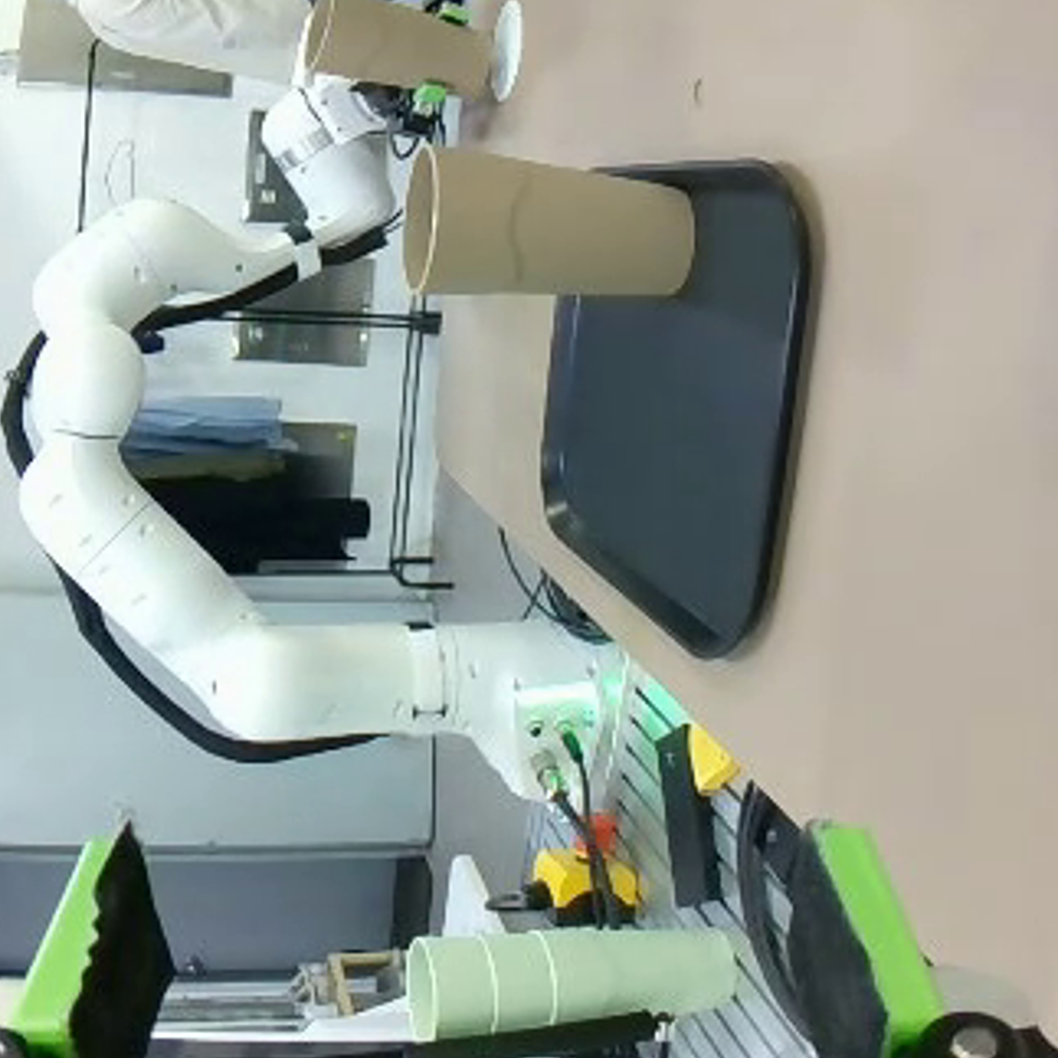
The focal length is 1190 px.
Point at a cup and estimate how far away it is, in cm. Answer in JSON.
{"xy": [492, 224], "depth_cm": 62.4}
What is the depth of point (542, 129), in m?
0.946
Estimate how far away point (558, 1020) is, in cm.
83.5
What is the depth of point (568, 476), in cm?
86.6
